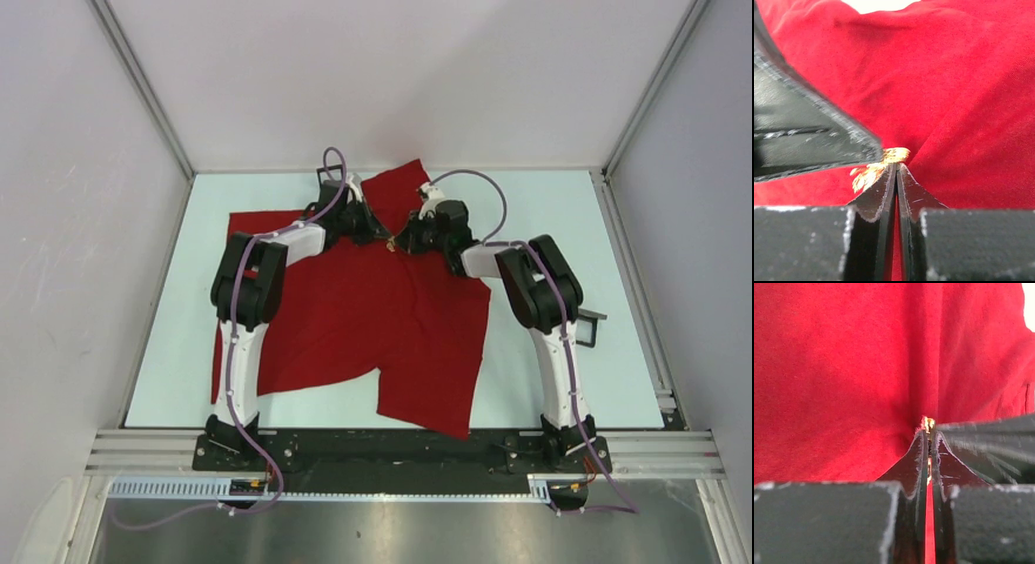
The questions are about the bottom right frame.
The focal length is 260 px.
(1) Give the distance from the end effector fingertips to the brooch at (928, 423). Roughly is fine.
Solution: The gap between the jaw tips and the brooch at (928, 423) is about 0.02 metres.
